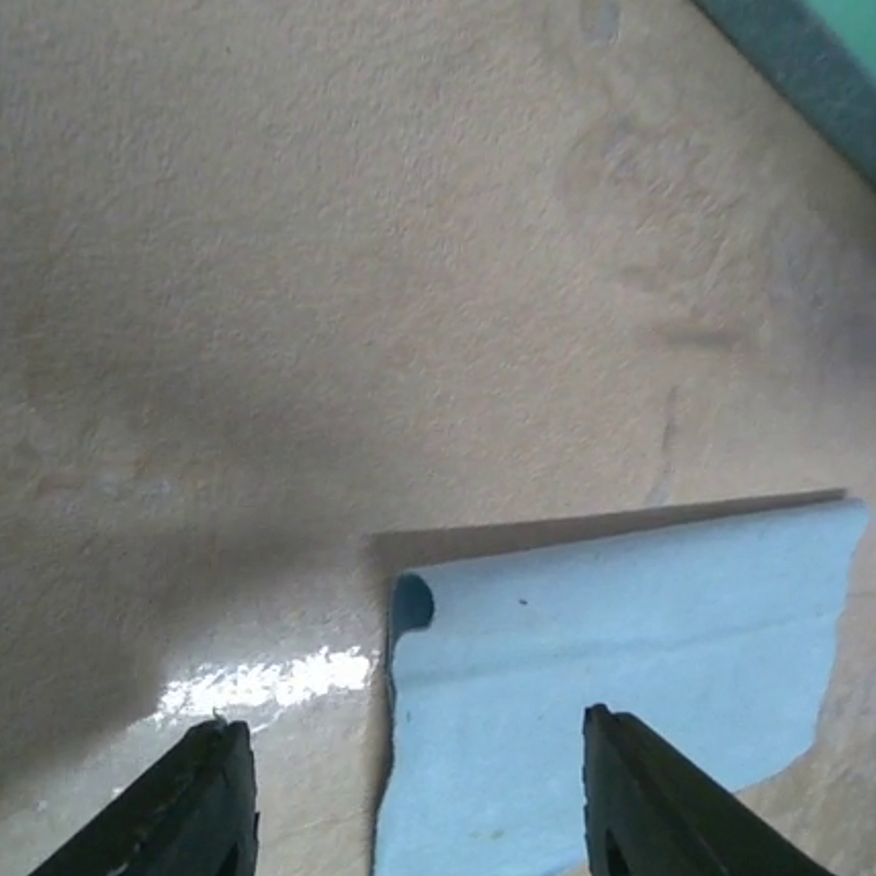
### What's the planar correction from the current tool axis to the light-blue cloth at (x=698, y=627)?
Move the gripper 6.0 centimeters right and 3.0 centimeters down.

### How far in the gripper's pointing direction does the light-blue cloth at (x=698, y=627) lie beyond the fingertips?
Around 6.8 centimeters to go.

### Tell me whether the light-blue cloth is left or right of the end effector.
Right, judging by the image.

